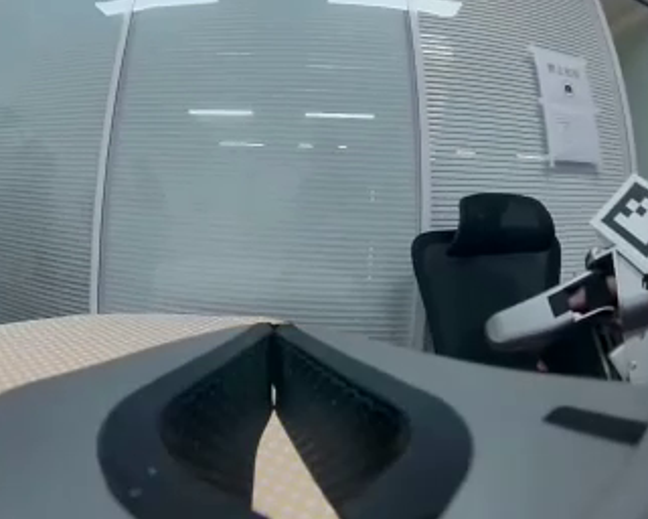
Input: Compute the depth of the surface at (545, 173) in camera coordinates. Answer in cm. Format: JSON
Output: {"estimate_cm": 106.1}
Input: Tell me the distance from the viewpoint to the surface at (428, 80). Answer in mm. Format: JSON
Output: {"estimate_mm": 949}
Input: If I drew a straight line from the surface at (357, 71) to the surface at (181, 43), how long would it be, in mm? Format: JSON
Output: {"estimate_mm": 648}
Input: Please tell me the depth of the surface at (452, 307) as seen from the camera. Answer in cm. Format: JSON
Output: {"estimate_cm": 89.0}
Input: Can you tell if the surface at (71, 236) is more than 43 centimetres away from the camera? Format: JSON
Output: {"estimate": true}
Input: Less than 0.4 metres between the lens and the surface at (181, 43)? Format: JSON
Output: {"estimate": false}
